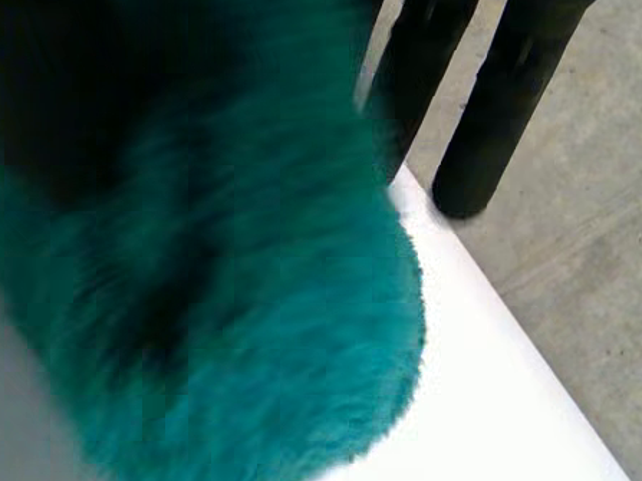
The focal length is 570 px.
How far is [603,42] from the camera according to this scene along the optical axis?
64.0 centimetres

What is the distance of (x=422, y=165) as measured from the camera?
2.380 feet

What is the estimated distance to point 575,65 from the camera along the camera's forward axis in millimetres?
652

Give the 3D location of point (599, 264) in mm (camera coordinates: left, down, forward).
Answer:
(-288, 25, 612)

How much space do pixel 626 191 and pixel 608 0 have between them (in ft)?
0.713

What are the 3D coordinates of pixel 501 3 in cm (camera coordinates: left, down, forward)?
(-21.9, -28.9, 70.0)

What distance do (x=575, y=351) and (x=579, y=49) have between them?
0.333m

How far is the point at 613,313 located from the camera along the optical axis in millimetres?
600

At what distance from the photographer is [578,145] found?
63.9 centimetres

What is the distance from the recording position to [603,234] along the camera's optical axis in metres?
0.614

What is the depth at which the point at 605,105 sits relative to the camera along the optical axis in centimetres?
63.1

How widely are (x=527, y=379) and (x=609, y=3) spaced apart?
435 mm

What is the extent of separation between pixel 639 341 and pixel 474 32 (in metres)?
0.401

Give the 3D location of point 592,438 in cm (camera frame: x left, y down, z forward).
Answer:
(-25.3, 18.5, 55.2)

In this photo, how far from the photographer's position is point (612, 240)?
1.999ft

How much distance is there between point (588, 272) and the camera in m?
0.616
